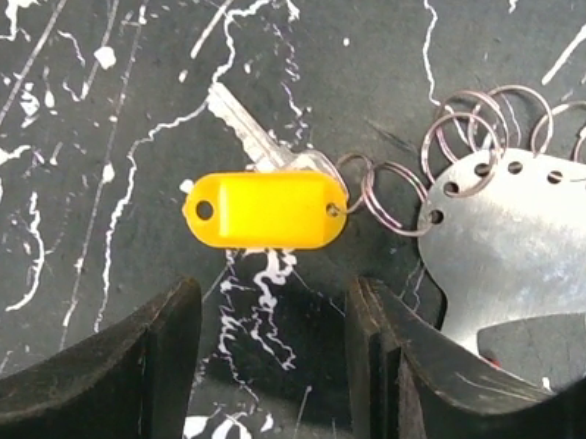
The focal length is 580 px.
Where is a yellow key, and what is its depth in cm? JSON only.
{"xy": [284, 209], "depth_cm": 16.5}
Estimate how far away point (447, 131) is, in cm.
16.2
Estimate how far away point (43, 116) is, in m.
0.184
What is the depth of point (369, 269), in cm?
16.7
